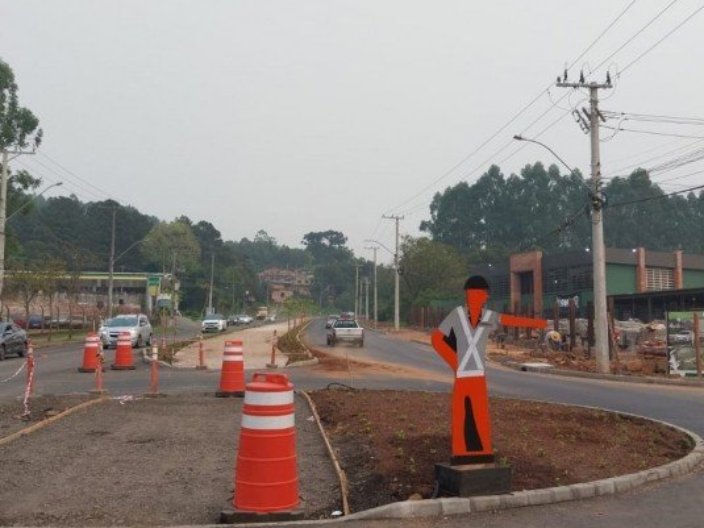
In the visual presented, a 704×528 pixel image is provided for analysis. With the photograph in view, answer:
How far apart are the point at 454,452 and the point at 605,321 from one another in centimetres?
2110

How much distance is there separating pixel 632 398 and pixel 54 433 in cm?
1256

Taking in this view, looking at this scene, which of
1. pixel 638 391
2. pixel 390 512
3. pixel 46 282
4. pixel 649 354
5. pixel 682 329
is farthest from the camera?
pixel 46 282

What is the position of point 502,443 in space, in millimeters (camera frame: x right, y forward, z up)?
(1908, 9911, -2273)

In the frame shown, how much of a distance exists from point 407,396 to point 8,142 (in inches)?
1623

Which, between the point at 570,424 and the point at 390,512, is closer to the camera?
the point at 390,512

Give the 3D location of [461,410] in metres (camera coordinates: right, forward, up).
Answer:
(1.01, 7.24, -1.35)

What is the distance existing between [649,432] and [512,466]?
13.4 ft

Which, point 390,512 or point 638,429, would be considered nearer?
point 390,512

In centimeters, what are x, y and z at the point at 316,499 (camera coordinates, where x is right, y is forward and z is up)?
(-34, 761, -226)

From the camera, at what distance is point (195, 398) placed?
54.2 feet

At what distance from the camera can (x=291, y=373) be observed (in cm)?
2475

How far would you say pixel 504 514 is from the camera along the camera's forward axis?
272 inches

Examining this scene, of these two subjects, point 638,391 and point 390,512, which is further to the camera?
point 638,391

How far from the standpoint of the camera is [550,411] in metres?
13.9

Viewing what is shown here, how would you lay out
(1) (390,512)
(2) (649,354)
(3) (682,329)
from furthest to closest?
(2) (649,354), (3) (682,329), (1) (390,512)

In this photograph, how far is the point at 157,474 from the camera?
8.69 m

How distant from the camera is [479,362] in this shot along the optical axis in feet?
23.9

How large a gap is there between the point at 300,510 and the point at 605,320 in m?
22.2

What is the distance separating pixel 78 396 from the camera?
16239 millimetres

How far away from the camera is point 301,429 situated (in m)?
12.2

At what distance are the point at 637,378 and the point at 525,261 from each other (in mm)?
47466

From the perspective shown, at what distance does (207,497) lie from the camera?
7679mm
